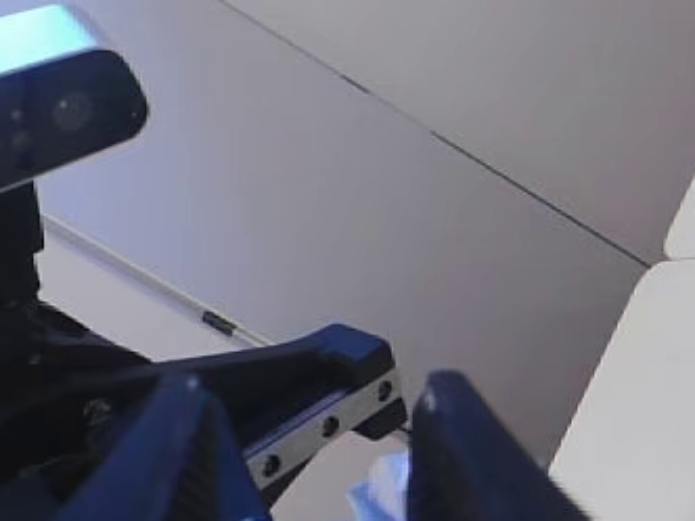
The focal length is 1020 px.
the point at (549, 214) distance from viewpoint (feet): 5.1
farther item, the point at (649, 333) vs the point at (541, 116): point at (541, 116)
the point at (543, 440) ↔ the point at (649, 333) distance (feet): 2.3
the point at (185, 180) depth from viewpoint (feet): 4.8
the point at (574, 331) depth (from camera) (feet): 5.2
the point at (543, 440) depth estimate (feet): 5.2
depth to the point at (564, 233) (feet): 5.1
